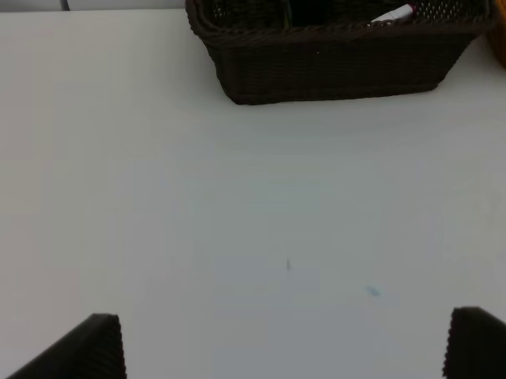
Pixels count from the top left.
(1) Please say whether the dark basket at pixel (334, 58) lies to the right of the robot's hand. Return a boolean.
Solution: True
(2) How much approach distance remains between the fingertips and the dark basket at pixel (334, 58), in centimetres? Write numbers in words.
Solution: Forty centimetres
